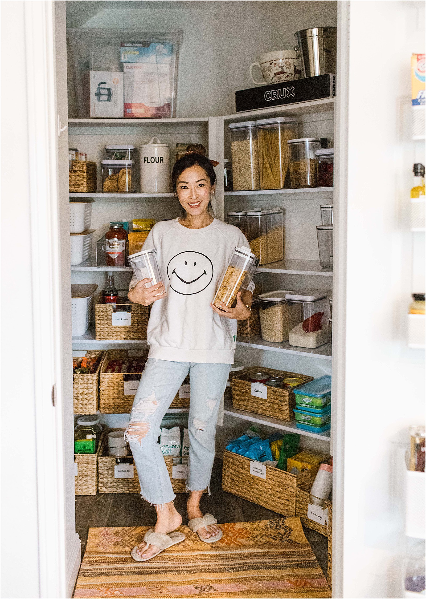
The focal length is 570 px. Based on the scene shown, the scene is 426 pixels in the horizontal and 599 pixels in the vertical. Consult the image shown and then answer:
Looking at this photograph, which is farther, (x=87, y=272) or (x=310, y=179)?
(x=87, y=272)

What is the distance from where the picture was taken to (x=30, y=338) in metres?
1.64

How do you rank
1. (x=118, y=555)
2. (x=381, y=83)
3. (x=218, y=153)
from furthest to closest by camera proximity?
(x=218, y=153), (x=118, y=555), (x=381, y=83)

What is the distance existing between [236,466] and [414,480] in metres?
1.77

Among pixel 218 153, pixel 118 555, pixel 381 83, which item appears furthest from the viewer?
pixel 218 153

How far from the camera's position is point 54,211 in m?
1.63

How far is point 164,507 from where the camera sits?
2.56 m

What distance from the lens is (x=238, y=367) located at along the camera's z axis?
10.3 feet

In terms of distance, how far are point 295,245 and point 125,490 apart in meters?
1.61

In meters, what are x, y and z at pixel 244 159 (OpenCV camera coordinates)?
(0.16, -0.70, 2.85)

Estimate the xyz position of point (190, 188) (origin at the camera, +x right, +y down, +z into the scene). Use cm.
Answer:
(-10, -50, 255)

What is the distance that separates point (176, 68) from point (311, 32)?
2.41 feet

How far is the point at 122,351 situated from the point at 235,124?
1456 millimetres

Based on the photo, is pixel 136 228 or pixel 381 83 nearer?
pixel 381 83

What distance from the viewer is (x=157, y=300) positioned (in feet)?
8.65

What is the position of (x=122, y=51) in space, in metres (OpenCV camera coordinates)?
(-0.46, -1.27, 2.90)

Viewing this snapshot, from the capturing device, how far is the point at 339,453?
1.54 metres

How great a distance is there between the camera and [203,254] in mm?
2561

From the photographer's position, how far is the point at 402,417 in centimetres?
145

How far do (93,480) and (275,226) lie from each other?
5.48 feet

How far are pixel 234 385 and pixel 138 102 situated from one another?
62.2 inches

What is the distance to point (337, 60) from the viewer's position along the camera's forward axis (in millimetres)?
1519
